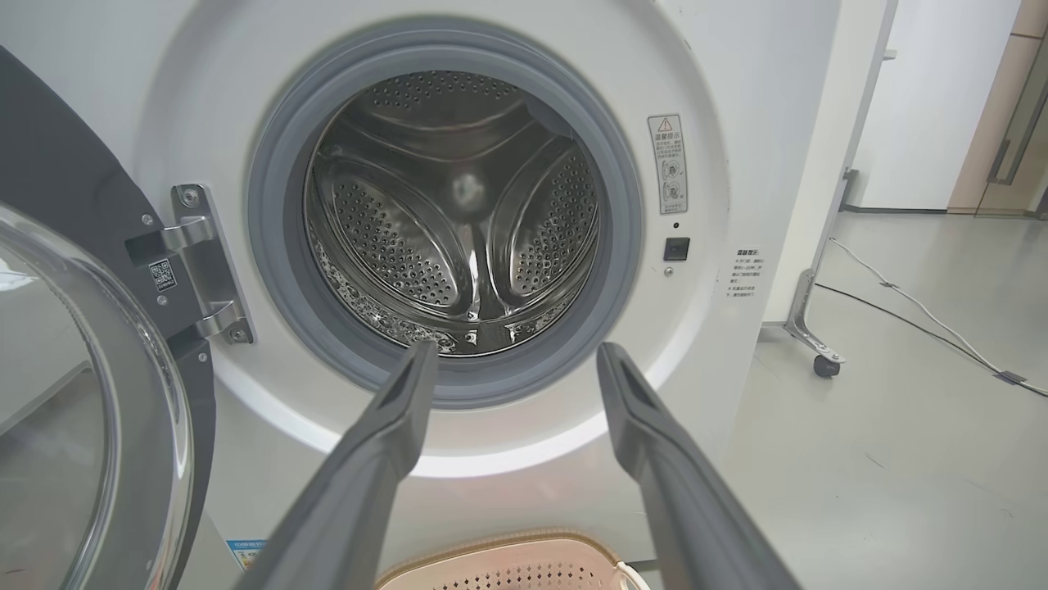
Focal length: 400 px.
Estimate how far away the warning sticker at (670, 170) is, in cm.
28.3
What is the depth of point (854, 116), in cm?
82.6
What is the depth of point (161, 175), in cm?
27.9
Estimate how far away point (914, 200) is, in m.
2.52
